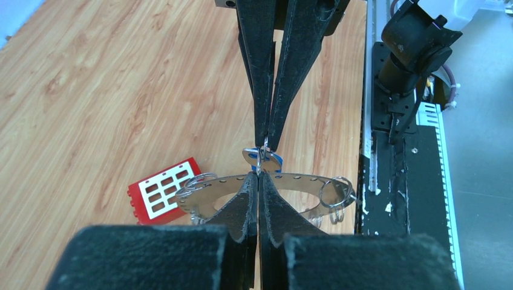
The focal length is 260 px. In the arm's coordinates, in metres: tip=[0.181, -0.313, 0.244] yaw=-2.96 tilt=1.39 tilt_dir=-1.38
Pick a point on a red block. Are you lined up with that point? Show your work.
Red block: at (152, 191)
Going straight down, the gripper lands at: (266, 241)
Offset right in the image: about -0.152 m
Offset up in the image: about 0.057 m
Image right, in the arm's axes = (cos(yaw), sin(yaw)) = (cos(-2.96), sin(-2.96)) = (-0.984, -0.181)
Image up, in the arm's axes = (-sin(yaw), cos(yaw)) = (0.181, -0.984)
Move = offset right * image right + offset up * image up = -0.152 * (-0.984, -0.181) + 0.057 * (0.181, -0.984) = (0.160, -0.029) m
Target = tip + move = (0.181, -0.313) + (0.160, -0.029) = (0.341, -0.342) m
Distance to move = sqrt(0.160^2 + (-0.029)^2) = 0.163 m
Lined up (within 0.02 m)? 0.163 >= 0.02, so no
